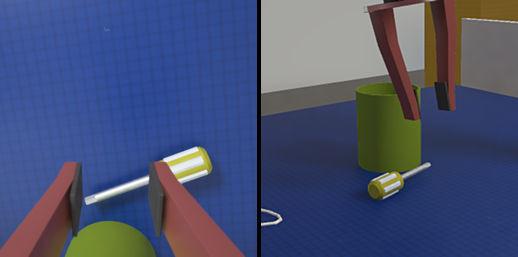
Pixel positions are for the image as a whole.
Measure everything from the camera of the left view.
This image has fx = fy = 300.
Is the screwdriver near (178, 164) positioned to the left or right of the gripper in this frame? Tell me briefly.
Right!
Along the approach direction, how far is the screwdriver near (178, 164) past the fingertips? Tell me briefly.
Roughly 6.5 centimeters.
